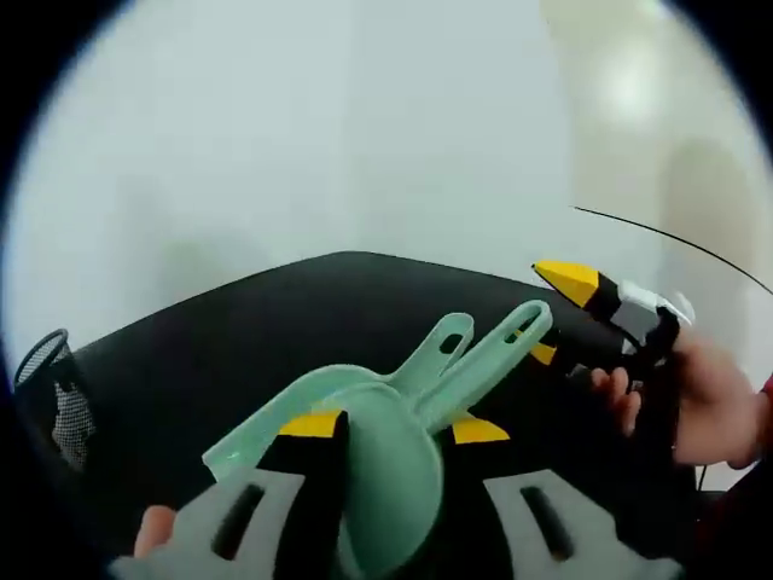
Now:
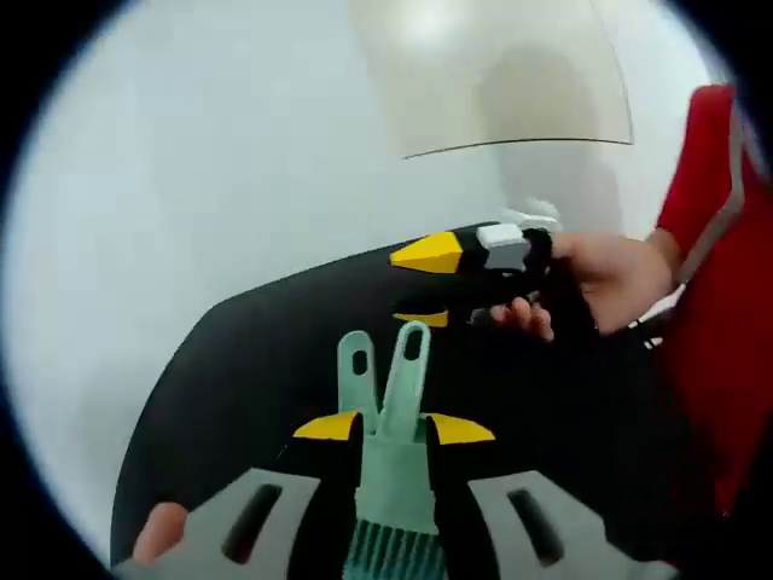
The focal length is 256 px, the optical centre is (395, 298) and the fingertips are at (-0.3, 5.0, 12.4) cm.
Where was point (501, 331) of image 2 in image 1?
[591, 396]
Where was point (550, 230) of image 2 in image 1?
[682, 319]
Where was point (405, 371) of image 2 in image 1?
[489, 354]
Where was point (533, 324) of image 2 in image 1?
[621, 404]
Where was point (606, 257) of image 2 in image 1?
[714, 377]
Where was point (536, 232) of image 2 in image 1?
[669, 315]
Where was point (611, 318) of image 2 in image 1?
[689, 447]
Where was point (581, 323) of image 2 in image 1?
[662, 429]
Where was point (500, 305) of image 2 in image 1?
[603, 369]
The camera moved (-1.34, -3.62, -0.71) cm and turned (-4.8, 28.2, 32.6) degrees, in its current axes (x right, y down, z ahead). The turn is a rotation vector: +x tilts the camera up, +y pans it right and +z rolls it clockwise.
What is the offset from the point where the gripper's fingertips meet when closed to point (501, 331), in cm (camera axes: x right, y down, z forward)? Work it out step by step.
In image 1: (591, 396)
Lens distortion: too large to triangulate
Depth by eye ≈ 20.7 cm
Right of the camera ≈ 9.2 cm
Down from the camera ≈ 2.9 cm
Offset = (right, down, depth) − fingertips = (9.2, 2.9, 20.7) − (-0.3, 5.0, 12.4) = (9.5, -2.1, 8.3) cm
Would the fingertips close on that exact spot? no
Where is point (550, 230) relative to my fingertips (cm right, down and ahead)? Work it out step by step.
In image 1: (682, 319)
Lens distortion: too large to triangulate
Depth by eye ≈ 20.5 cm
Right of the camera ≈ 14.8 cm
Down from the camera ≈ -6.5 cm
Offset = (right, down, depth) − fingertips = (14.8, -6.5, 20.5) − (-0.3, 5.0, 12.4) = (15.1, -11.5, 8.1) cm
Would the fingertips close on that exact spot? no
